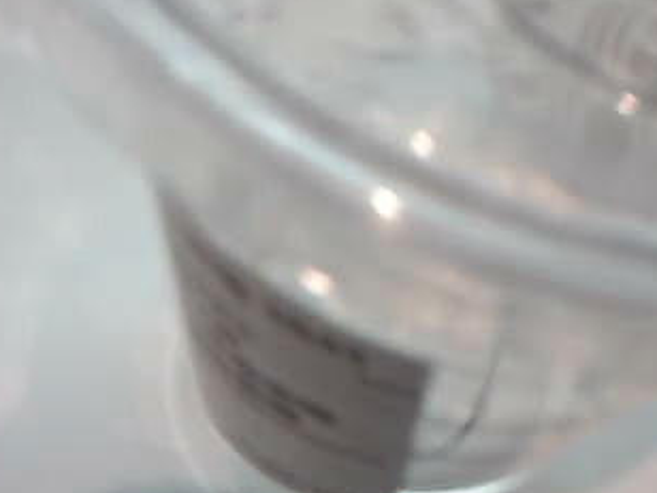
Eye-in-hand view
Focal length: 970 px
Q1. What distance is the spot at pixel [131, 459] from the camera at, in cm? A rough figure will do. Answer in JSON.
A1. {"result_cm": 16}

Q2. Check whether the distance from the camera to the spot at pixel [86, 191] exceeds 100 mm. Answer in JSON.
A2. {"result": true}

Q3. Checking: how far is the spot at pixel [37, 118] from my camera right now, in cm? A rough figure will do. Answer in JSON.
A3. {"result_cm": 19}

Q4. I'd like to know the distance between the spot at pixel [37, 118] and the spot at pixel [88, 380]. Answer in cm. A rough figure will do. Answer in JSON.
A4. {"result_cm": 5}

